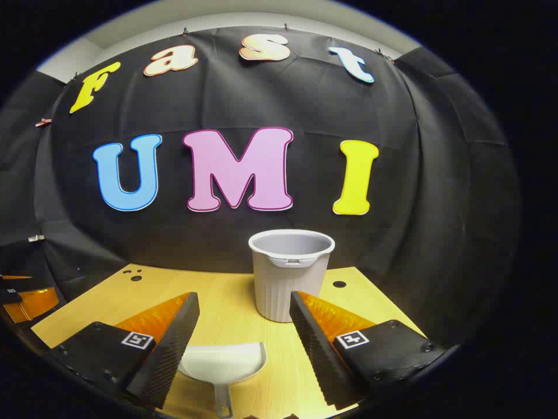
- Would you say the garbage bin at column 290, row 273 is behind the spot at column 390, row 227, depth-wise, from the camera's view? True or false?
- false
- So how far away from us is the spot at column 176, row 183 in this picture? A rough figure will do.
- About 62cm from the camera.
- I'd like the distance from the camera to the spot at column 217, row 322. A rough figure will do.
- Approximately 42cm.
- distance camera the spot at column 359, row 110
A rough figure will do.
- I'd estimate 64cm.
